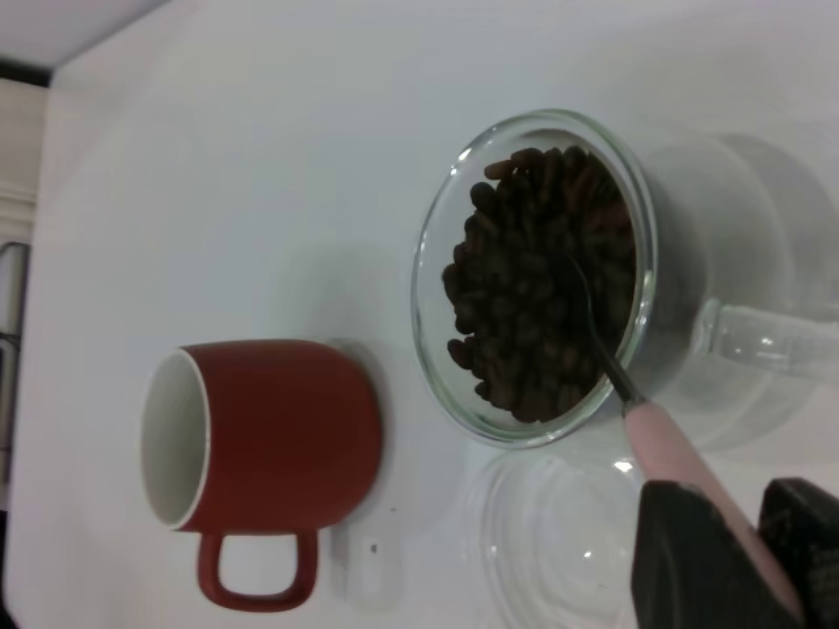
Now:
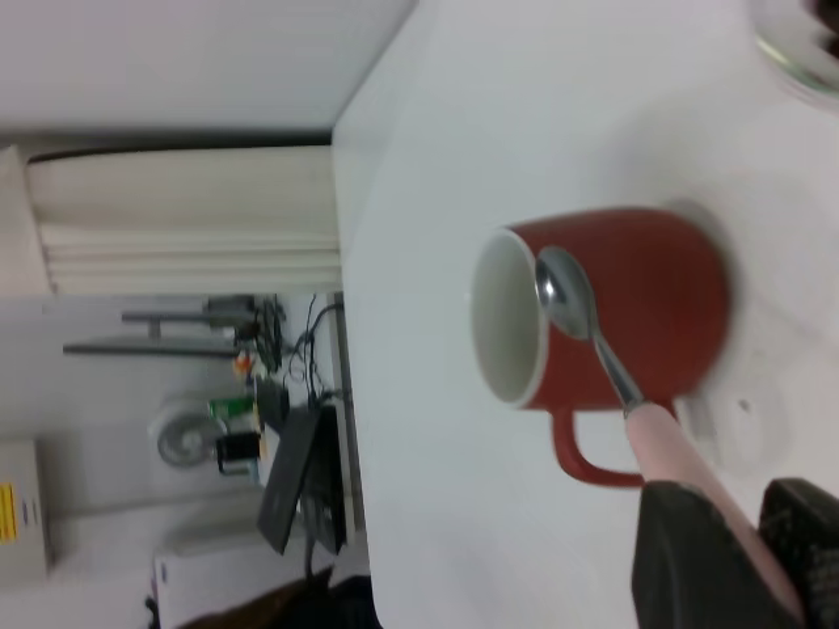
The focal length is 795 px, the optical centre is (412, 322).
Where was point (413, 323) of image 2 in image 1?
[101, 324]
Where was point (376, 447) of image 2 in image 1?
[37, 431]
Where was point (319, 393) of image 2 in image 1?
out of view
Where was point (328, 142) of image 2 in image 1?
[45, 84]
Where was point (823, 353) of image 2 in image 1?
[440, 532]
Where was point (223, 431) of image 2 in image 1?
out of view
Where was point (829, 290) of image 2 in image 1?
[455, 482]
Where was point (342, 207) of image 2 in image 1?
[48, 161]
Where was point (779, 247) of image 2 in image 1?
[428, 427]
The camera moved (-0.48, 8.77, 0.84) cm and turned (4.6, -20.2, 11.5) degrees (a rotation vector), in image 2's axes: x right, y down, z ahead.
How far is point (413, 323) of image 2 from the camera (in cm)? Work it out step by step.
Same point in image 1: (101, 324)
Lens distortion: small
Without the rotation = (101, 324) rotated by (-4.6, 20.2, -11.5) degrees = (406, 417)
Parallax in y = 417 - 323 = 94 px
Pixels from centre = 417 - 322 = 95 px
Depth = (focal length · move down - pixels from centre · move ahead) / parallax = (795 · 8.77 - 95 · 0.84) / 94 = (6972.15 - 79.8) / 94 = 6892.35 / 94 = 73.3 cm
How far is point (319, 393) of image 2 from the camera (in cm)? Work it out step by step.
Same point in image 1: out of view, so can't triangulate
Depth ≈ 154.6 cm
